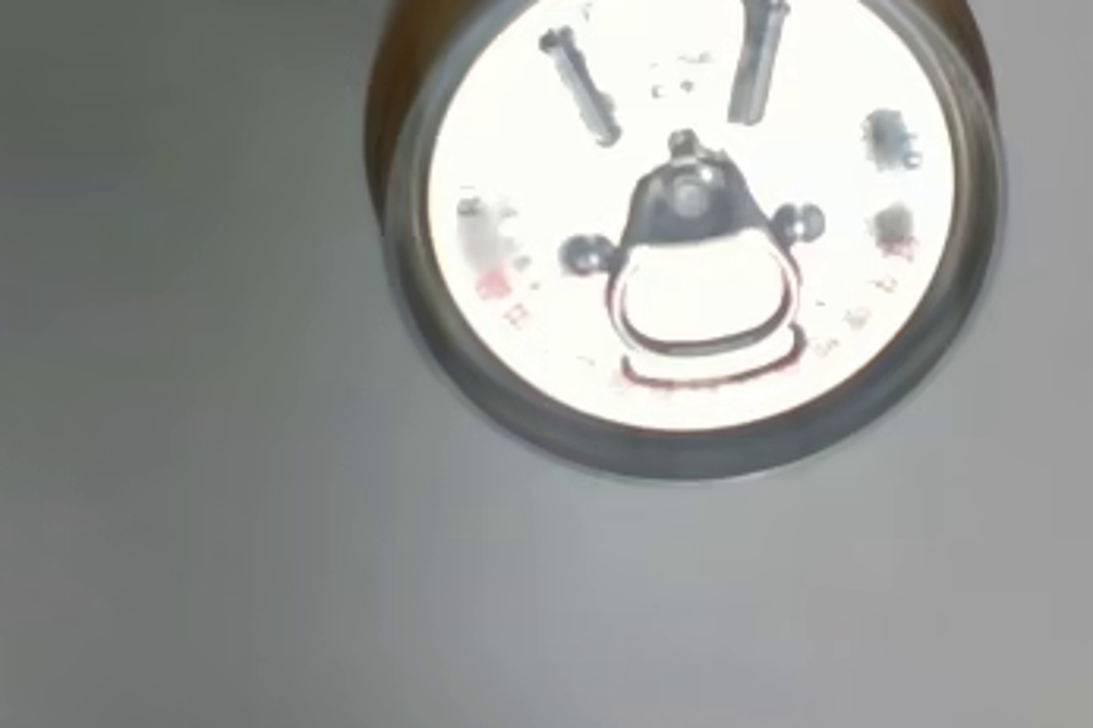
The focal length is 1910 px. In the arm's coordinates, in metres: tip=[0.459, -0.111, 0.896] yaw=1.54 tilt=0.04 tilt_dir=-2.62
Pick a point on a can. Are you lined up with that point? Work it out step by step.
Can: pixel (681, 215)
Going straight down, the gripper lands at: (574, 246)
Gap right in the picture ≈ 0.010 m
Gap up in the picture ≈ 0.003 m
Picture right, in the arm's axes = (cos(yaw), sin(yaw)) = (cos(1.54), sin(1.54)) = (0.031, 1.000)
Picture up, in the arm's axes = (-sin(yaw), cos(yaw)) = (-1.000, 0.031)
Move = gap right × picture right + gap up × picture up = 0.010 × (0.031, 1.000) + 0.003 × (-1.000, 0.031) = (-0.003, 0.010) m
Goal = tip + move = (0.459, -0.111) + (-0.003, 0.010) = (0.456, -0.101) m
Distance to move = √((-0.003)² + 0.010²) = 0.010 m
Lined up (within 0.02 m)? 0.010 < 0.02, so yes
